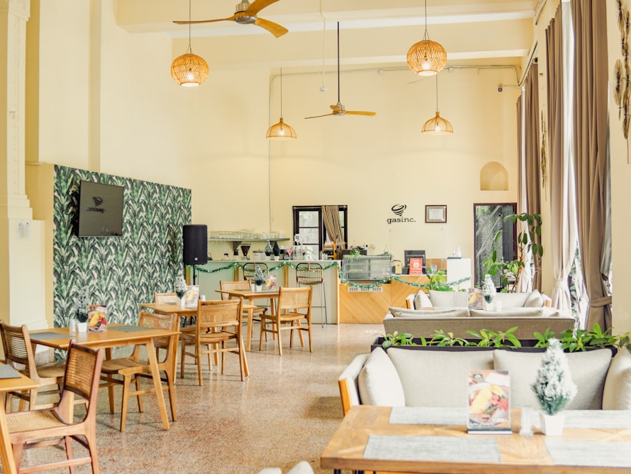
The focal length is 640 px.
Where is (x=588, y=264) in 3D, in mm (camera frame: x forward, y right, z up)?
(5513, 2352, -239)

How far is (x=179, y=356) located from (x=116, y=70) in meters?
4.55

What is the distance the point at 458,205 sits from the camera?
15115mm

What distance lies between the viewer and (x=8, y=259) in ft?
24.6

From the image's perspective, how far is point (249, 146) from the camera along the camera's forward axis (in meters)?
15.2

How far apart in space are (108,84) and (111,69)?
0.27 m

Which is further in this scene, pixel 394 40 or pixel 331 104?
pixel 331 104

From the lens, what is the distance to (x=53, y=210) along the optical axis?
821 centimetres

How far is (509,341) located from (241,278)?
26.6 feet

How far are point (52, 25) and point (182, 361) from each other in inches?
191

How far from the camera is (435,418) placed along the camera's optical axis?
2866mm

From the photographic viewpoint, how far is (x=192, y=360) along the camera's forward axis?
27.3 feet

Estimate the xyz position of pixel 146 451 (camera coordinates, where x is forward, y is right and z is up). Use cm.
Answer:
(466, -122, -155)

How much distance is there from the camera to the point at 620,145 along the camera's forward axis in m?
4.90

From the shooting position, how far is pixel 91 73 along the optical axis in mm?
9472

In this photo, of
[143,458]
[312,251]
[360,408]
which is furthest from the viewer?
[312,251]

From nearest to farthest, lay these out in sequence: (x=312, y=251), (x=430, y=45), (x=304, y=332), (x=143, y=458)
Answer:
1. (x=143, y=458)
2. (x=430, y=45)
3. (x=304, y=332)
4. (x=312, y=251)

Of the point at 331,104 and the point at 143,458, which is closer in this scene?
the point at 143,458

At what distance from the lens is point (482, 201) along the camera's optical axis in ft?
49.3

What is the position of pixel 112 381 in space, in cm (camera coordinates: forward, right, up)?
(543, -171, -121)

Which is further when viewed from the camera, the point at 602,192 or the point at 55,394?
the point at 55,394

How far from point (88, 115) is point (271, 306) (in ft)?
12.7

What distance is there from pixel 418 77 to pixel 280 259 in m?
5.83
